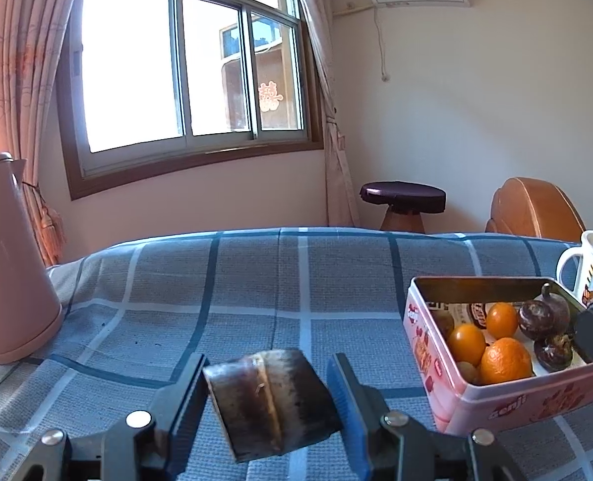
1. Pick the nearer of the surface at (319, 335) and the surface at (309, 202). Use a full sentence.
The nearer to the camera, of the surface at (319, 335) and the surface at (309, 202), is the surface at (319, 335).
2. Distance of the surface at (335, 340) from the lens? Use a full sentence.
The picture puts the surface at (335, 340) at a depth of 26.3 centimeters.
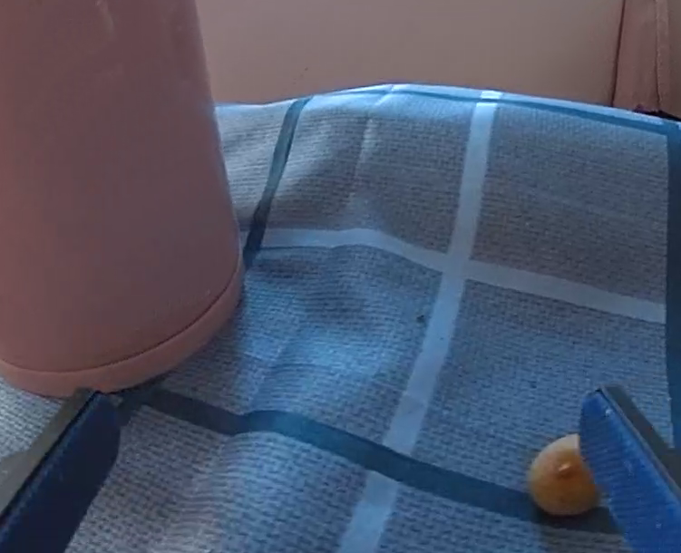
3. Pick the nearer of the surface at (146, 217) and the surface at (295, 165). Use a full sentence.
The nearer to the camera, of the surface at (146, 217) and the surface at (295, 165), is the surface at (146, 217).
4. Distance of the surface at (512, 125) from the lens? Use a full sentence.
The picture puts the surface at (512, 125) at a depth of 26.1 centimeters.
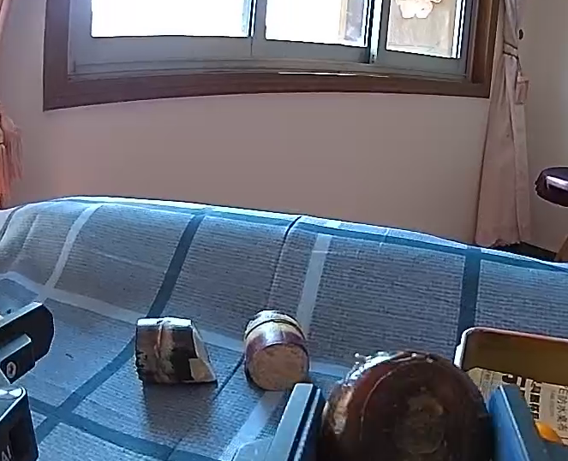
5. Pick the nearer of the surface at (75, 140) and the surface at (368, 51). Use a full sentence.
The nearer to the camera, of the surface at (75, 140) and the surface at (368, 51), is the surface at (75, 140).
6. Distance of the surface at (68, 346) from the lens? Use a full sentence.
The picture puts the surface at (68, 346) at a depth of 33.3 centimeters.
